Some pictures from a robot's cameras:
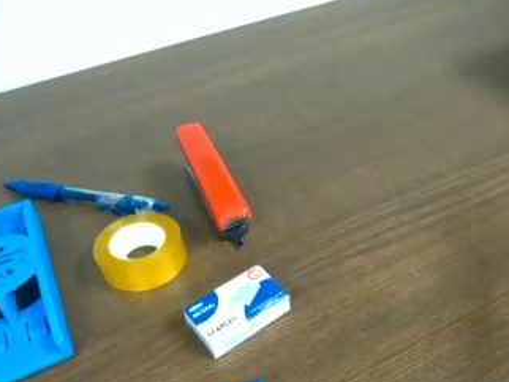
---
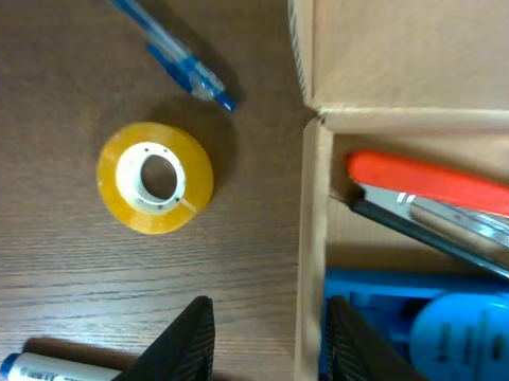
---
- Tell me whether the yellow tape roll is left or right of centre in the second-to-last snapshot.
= left
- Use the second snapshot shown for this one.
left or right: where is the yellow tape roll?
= left
